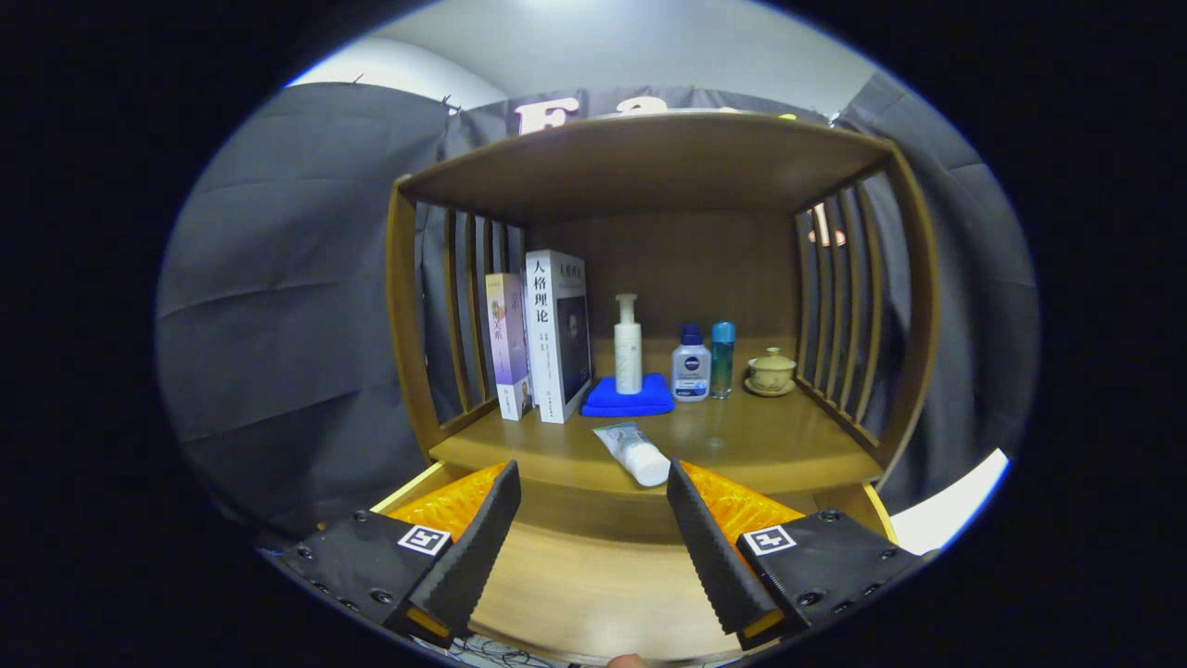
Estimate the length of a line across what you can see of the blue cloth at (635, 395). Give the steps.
Physical size ≈ 12.3 cm
Edges: (586, 399), (668, 393)
Size in pixels = √((668 - 586)² + (399 - 393)²) = 82 px
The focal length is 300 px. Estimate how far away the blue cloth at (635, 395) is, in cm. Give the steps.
Distance = focal length × physical size / size in pixels = 300 × 12.3 / 82 = 45.0 cm
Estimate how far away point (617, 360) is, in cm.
48.5
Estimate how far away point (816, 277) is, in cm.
38.2
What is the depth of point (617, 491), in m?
0.25
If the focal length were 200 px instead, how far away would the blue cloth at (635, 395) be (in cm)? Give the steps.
Distance = focal length × physical size / size in pixels = 200 × 12.3 / 82 = 30.0 cm
